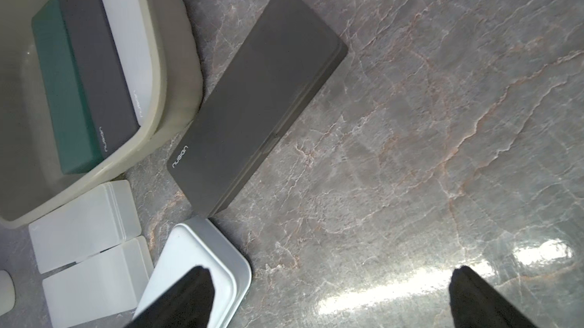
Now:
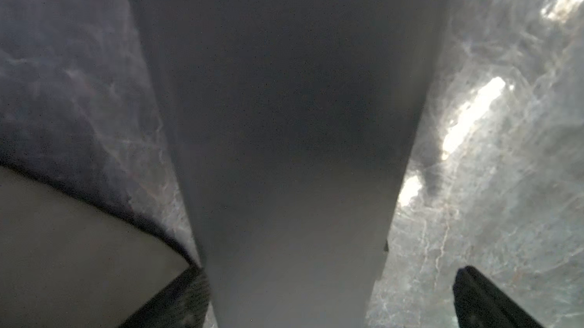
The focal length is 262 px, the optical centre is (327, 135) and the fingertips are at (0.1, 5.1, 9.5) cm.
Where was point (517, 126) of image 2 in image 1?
[348, 133]
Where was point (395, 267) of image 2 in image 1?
[271, 179]
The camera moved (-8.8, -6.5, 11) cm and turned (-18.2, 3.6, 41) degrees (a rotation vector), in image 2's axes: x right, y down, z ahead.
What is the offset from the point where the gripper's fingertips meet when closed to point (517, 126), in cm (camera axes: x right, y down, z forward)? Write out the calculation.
Match in image 1: (348, 133)
Lens distortion: small
With the camera's turn undone = (348, 133) rotated by (18.2, -3.6, -41) degrees = (297, 45)
Disparity in x = 297 - 517 = -220 px
Pixels from centre = 297 - 327 = -30 px
Depth = (focal length * move right - pixels from centre * move ahead) / disparity = (262 * (-8.8) - (-30) * 11) / (-220) = (-2305.6 - (-330)) / (-220) = -1975.6 / (-220) = 9.0 cm
Right of the camera = (x - centre x) * depth / focal length = (517 - 327) * 9.0 / 262 = 6.5 cm
Down from the camera = (y - centre y) * depth / focal length = (126 - 135) * 9.0 / 262 = -0.3 cm
Offset = (right, down, depth) - fingertips = (6.5, -0.3, 9.0) - (0.1, 5.1, 9.5) = (6.4, -5.4, -0.5) cm
Between the fingers? no
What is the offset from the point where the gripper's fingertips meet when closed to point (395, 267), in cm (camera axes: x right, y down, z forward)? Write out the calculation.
Match in image 1: (271, 179)
Lens distortion: small
With the camera's turn undone = (271, 179) rotated by (18.2, -3.6, -41) degrees = (270, 133)
Disparity in y = 133 - 267 = -134 px
Pixels from centre = 133 - 135 = -2 px
Depth = (focal length * move down - pixels from centre * move ahead) / disparity = (262 * (-6.5) - (-2) * 11) / (-134) = (-1703 - (-22)) / (-134) = -1681 / (-134) = 12.5 cm
Right of the camera: about 3.2 cm
Down from the camera: about 5.9 cm
Offset = (right, down, depth) - fingertips = (3.2, 5.9, 12.5) - (0.1, 5.1, 9.5) = (3.1, 0.8, 3.0) cm
Between the fingers? no
